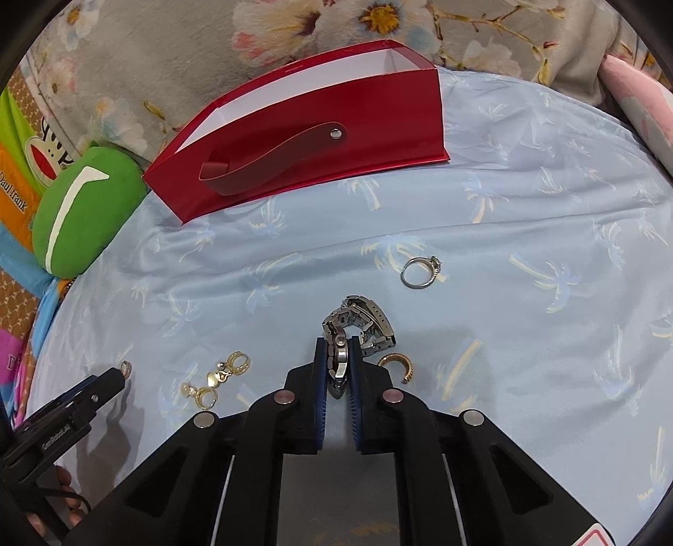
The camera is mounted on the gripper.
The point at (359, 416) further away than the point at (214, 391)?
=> No
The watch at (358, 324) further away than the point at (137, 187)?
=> No
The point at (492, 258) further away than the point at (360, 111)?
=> No
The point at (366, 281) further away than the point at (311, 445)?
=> Yes
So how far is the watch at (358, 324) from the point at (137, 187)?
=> 605mm
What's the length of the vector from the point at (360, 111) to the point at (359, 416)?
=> 210mm
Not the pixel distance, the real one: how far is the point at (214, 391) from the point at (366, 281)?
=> 113mm
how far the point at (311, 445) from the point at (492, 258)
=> 140mm
